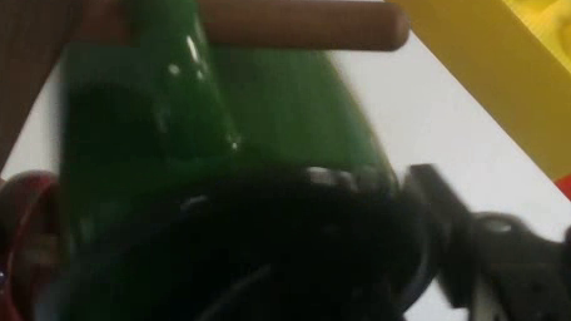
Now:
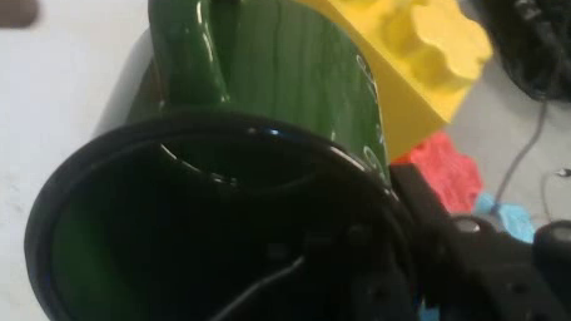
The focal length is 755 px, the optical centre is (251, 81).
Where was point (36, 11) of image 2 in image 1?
hidden
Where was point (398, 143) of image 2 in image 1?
[570, 158]
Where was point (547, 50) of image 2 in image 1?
out of view
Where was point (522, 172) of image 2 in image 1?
out of view
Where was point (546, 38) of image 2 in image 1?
out of view
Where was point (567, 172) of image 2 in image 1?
out of view
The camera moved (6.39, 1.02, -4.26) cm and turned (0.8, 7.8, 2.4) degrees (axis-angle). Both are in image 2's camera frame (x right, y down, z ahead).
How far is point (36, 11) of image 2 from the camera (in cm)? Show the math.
In image 1: hidden, so can't triangulate
Estimated depth ≈ 56.0 cm
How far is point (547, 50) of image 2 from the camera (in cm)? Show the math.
In image 1: out of view, so can't triangulate
Estimated depth ≈ 205.5 cm
